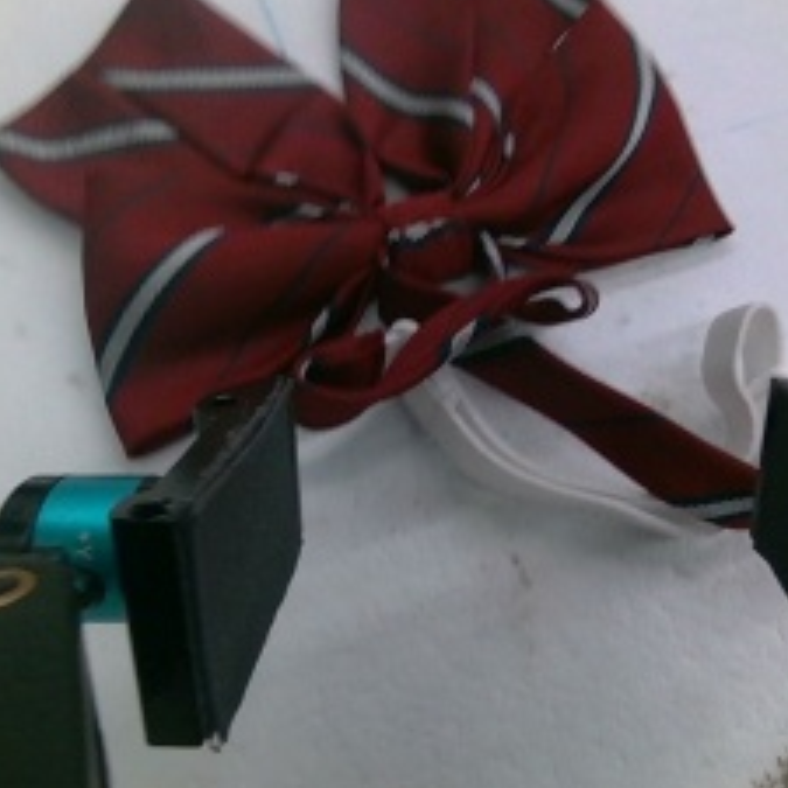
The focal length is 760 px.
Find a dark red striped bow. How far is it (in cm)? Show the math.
Location: (222, 173)
Edge pixels: (86, 267), (625, 29)
Apparent size = √((625 - 86)² + (267 - 29)²) = 589 px
True size ≈ 12.0 cm
Depth = focal length × true size / apparent size = 760 × 12.0 / 589 = 15.5 cm
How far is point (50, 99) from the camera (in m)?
0.163
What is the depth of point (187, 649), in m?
0.070
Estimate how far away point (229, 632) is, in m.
0.076
